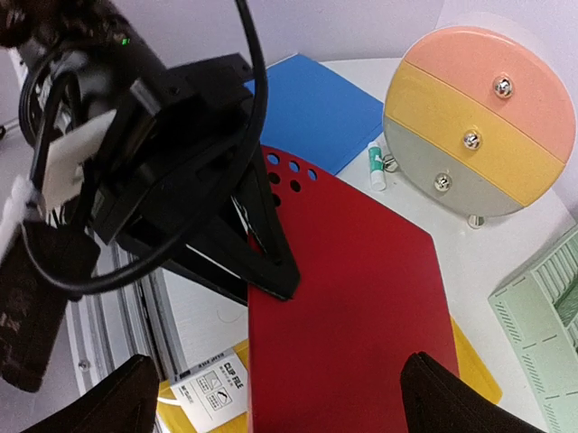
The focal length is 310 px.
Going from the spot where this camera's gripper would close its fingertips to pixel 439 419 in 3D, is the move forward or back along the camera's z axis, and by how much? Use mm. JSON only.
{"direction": "back", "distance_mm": 23}

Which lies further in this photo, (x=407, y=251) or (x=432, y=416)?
(x=407, y=251)

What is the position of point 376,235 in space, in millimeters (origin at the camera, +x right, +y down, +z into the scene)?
(63, 13, 204)

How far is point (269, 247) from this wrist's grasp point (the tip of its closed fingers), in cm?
6.2

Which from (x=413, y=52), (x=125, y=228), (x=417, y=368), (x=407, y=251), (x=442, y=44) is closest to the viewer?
(x=417, y=368)

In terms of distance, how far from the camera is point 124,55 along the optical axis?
0.104 meters

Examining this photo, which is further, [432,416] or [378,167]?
[378,167]

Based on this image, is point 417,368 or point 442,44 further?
point 442,44

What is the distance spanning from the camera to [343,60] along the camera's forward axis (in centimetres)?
61.9

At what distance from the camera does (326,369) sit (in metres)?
0.138

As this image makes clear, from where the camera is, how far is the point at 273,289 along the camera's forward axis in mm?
137

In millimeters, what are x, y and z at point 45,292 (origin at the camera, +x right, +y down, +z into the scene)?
(-64, 20, 65)

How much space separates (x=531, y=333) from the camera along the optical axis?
0.266 metres

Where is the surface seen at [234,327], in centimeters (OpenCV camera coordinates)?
(-5.0, 11.4, 30.4)

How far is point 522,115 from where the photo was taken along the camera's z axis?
0.240 meters

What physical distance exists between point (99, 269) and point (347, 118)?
1.400 feet

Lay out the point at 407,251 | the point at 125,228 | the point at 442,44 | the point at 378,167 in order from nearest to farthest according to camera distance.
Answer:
the point at 125,228
the point at 407,251
the point at 442,44
the point at 378,167

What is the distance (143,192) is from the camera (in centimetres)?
10.0

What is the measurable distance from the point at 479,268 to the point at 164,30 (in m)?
0.614

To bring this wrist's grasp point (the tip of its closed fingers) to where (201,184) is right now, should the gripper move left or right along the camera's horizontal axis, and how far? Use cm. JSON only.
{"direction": "left", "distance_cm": 2.9}

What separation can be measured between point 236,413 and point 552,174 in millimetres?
406

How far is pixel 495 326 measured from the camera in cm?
31.5

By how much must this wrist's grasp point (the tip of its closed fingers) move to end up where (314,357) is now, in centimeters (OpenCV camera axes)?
(1.6, 1.5, 4.5)

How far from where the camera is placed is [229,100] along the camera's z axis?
0.109 metres

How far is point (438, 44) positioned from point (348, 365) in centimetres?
30.7

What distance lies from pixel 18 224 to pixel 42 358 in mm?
37

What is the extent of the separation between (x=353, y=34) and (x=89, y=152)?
669mm
